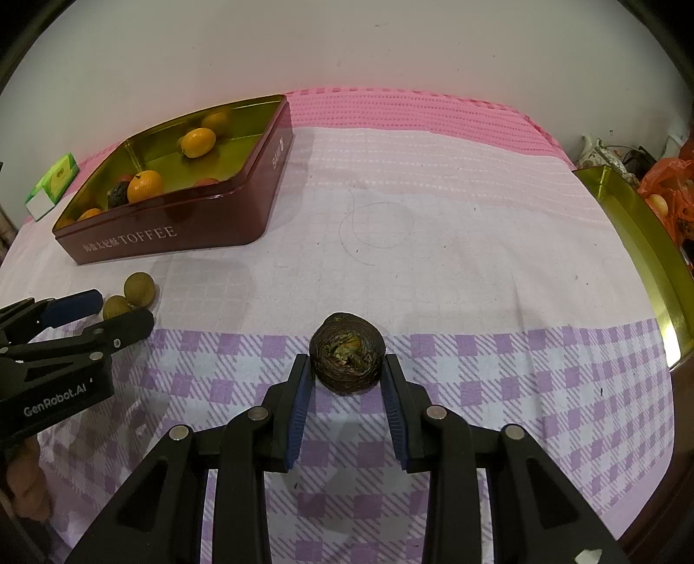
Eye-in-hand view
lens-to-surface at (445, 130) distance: 265 mm
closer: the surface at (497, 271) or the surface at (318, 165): the surface at (497, 271)
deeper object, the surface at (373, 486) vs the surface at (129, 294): the surface at (129, 294)
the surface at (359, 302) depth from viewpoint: 146 mm
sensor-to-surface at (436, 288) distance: 150 mm
